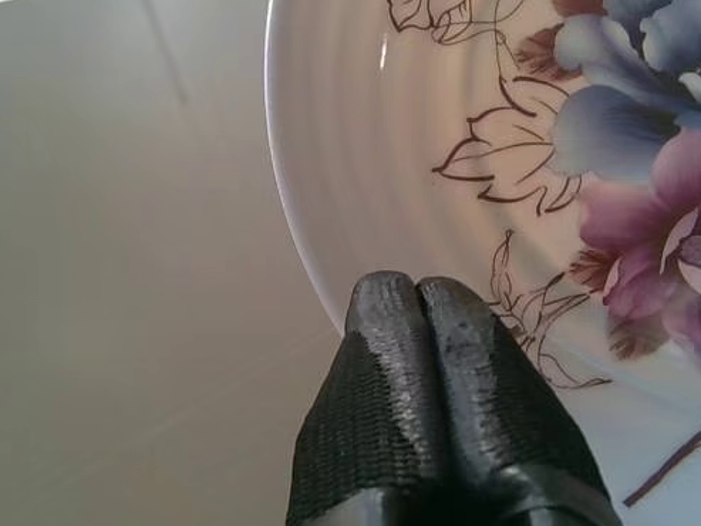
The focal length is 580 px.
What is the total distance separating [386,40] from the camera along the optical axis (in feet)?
0.48

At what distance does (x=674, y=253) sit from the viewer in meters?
0.13

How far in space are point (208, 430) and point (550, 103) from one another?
0.26m

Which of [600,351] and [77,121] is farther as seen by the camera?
[77,121]

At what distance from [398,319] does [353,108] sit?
3.26 inches

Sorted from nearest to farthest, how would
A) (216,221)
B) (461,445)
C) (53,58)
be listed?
(461,445)
(53,58)
(216,221)

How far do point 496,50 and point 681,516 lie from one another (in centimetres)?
12.1

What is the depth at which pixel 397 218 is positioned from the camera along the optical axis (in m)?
0.15

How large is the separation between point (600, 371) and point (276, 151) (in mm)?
96

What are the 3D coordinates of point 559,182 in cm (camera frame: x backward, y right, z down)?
(-14.1, 5.2, -2.0)

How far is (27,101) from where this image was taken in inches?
9.02

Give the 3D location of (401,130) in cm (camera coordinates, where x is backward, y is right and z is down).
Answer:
(-14.8, 1.3, -3.5)

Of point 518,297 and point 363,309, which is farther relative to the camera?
point 518,297

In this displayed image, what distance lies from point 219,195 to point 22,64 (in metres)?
0.10

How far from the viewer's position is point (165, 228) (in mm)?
277

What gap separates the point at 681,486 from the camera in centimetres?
13.4

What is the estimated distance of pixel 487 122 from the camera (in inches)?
5.75

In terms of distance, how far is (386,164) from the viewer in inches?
5.81

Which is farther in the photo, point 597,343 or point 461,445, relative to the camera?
point 597,343

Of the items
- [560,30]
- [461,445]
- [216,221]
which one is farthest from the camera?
[216,221]

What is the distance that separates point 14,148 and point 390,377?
0.734ft

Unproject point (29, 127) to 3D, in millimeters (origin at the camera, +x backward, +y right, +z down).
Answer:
(-233, -128, -54)

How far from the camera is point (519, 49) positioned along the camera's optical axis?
141 mm
